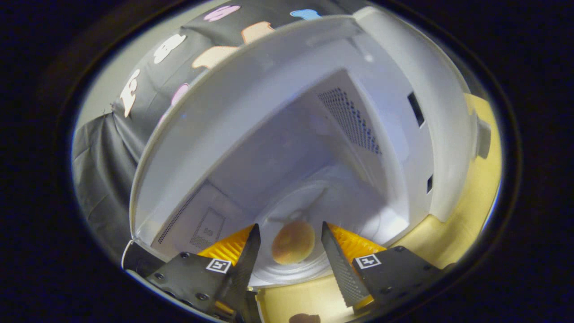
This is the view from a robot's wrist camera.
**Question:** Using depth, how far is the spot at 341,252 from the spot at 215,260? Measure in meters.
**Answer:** 0.079 meters

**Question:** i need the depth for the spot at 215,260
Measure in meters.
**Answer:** 0.057 meters

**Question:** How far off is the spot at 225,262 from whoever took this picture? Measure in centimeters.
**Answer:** 5.8 centimeters

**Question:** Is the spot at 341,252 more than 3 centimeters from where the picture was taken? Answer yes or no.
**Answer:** Yes

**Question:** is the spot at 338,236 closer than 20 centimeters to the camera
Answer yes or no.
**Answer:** Yes

